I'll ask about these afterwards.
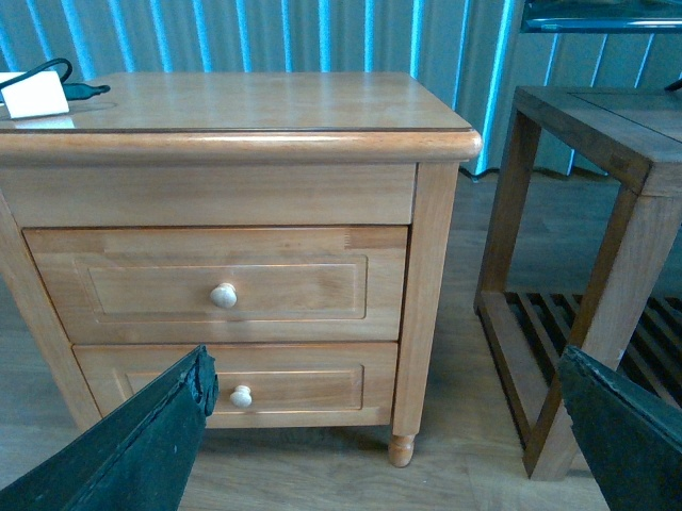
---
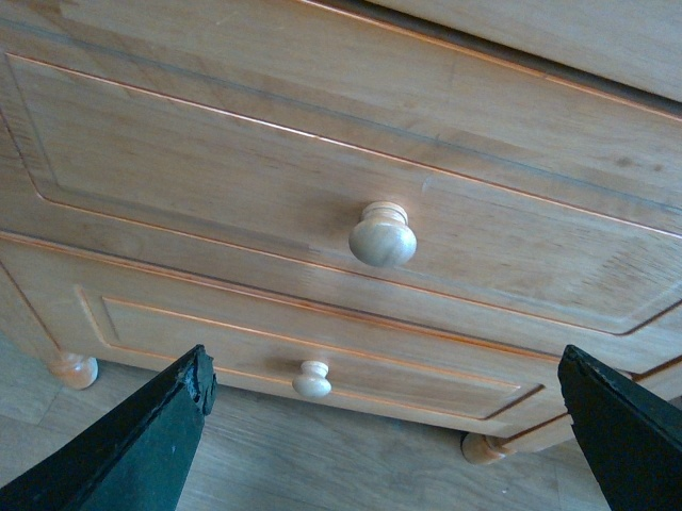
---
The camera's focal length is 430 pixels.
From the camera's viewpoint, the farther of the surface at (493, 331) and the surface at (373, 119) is the surface at (493, 331).
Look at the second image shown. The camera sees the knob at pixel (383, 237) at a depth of 6.1 inches.
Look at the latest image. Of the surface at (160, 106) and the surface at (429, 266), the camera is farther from the surface at (429, 266).
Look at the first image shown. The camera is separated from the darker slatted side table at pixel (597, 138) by 17.9 inches.
